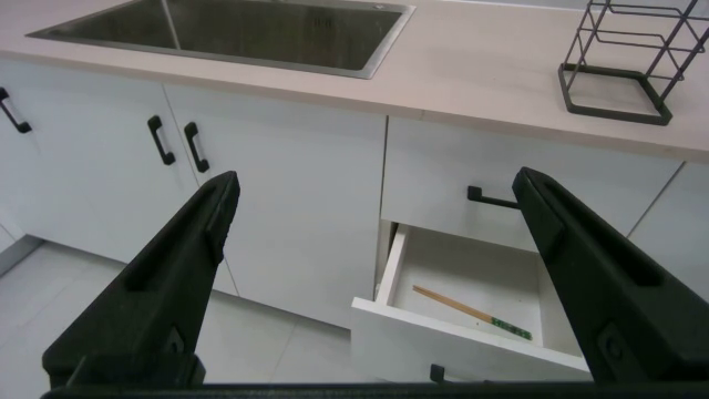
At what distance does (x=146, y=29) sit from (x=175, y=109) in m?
0.45

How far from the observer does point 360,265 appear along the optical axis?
76.1 centimetres

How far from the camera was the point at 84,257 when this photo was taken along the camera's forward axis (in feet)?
3.93

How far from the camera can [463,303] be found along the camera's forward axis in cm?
73.7

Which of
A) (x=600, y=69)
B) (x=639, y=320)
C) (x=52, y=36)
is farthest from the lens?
(x=52, y=36)

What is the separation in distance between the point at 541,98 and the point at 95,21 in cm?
91.9

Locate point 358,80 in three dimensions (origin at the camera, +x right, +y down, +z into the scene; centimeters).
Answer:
(0.6, -19.4, 55.0)

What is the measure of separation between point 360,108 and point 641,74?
0.42 m

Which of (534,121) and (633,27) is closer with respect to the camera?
(534,121)

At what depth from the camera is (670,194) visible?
18.95 inches

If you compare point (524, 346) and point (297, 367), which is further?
point (297, 367)

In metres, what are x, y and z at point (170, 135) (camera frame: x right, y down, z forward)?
(-0.346, -0.134, 0.673)

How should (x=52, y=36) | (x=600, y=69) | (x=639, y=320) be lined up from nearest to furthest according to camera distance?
(x=639, y=320) → (x=600, y=69) → (x=52, y=36)

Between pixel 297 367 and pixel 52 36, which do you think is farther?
pixel 297 367

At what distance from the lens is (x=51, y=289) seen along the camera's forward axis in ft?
3.68

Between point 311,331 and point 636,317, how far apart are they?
102.7 centimetres

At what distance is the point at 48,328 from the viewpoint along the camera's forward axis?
40.98 inches

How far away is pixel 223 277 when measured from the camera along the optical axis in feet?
3.12

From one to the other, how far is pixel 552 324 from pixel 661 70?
1.564ft

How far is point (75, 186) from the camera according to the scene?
879 mm

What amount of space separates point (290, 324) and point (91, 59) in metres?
0.78

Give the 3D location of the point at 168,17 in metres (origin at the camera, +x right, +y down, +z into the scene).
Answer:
(-0.501, -0.512, 0.964)

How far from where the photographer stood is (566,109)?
492mm
